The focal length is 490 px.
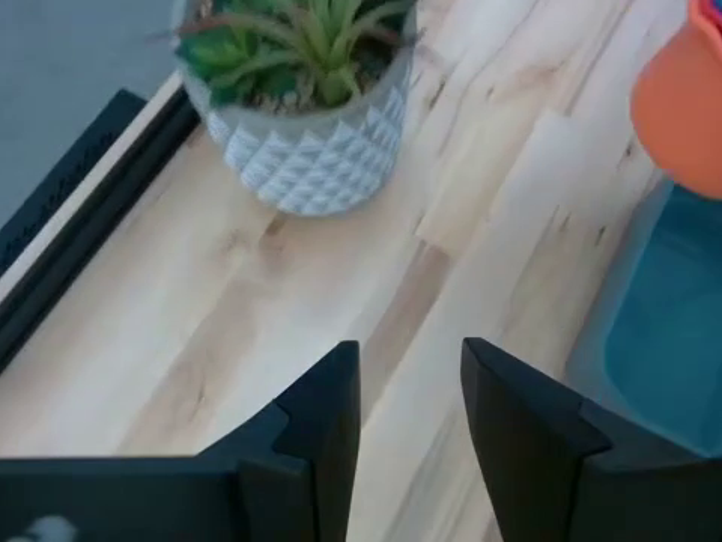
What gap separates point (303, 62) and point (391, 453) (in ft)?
0.788

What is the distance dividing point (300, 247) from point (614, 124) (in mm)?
275

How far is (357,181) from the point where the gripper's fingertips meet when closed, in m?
0.226

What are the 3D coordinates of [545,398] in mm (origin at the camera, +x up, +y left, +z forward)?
(-20, -28, 74)

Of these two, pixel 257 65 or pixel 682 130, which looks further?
pixel 257 65

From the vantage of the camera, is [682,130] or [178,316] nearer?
[682,130]

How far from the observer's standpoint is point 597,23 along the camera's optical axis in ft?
1.400

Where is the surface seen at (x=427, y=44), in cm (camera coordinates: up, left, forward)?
(19.4, -5.7, 41.7)

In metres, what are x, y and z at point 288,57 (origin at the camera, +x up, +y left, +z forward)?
(0.099, 0.034, 0.227)

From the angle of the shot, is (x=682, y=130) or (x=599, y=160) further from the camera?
(x=599, y=160)

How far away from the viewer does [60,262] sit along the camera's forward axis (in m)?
0.345

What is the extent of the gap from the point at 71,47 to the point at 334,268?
1.471 metres

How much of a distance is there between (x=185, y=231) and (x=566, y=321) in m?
0.285

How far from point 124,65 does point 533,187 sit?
1.390 m

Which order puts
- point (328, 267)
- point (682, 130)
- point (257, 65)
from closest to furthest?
point (682, 130) < point (257, 65) < point (328, 267)

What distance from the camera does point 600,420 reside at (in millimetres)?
67

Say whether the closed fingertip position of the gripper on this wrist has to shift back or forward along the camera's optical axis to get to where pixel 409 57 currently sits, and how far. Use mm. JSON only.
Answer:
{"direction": "forward", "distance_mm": 155}

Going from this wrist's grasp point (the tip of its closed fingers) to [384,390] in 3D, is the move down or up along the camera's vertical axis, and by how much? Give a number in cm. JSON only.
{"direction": "down", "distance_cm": 6.1}

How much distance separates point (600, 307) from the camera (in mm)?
316

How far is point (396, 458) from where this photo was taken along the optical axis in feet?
1.041

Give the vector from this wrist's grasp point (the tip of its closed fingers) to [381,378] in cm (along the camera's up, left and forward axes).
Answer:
(-5.3, -0.3, 22.3)

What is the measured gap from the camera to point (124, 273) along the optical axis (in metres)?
0.353

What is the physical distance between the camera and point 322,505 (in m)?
0.063

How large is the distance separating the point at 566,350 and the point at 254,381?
21.8 cm

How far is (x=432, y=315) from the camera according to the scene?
0.346 m

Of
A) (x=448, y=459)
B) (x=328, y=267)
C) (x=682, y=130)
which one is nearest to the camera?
(x=682, y=130)

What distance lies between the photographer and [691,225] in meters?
0.365
